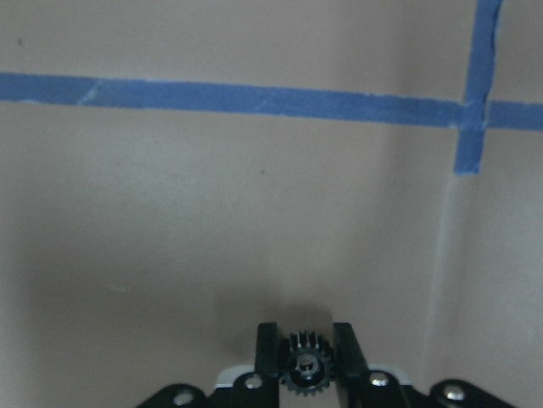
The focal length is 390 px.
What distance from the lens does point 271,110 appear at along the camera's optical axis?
0.472 feet

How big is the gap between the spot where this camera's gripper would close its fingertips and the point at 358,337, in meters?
0.022

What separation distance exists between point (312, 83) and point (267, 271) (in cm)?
7.3

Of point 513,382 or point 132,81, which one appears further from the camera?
point 513,382

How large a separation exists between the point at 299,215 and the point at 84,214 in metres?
0.082

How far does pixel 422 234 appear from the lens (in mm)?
153

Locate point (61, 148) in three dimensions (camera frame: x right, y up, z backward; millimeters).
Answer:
(-78, 21, -145)

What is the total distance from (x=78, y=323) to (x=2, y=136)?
7.7cm

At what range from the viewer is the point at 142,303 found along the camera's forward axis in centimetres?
15.6

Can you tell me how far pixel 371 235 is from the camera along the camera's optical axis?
153mm

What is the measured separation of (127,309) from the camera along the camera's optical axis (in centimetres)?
15.6

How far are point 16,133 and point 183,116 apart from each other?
6.1 centimetres

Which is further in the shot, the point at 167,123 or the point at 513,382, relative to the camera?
the point at 513,382

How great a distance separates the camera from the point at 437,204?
0.497 ft

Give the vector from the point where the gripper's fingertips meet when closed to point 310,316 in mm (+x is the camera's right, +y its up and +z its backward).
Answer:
(3, 13, 2)

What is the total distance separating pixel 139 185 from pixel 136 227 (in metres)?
0.016

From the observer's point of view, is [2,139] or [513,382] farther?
[513,382]

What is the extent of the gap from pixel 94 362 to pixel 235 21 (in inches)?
5.63

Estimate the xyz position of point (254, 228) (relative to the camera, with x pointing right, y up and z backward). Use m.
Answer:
(-0.007, -0.009, -0.152)

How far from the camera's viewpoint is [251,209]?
0.150m

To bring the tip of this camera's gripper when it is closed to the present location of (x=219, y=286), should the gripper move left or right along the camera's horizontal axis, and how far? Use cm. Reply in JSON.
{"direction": "left", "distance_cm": 3.4}

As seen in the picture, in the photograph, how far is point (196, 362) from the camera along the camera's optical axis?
16.1cm

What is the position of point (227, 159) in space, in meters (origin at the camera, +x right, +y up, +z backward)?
(-0.017, 0.017, -0.147)

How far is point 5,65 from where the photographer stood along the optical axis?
139mm
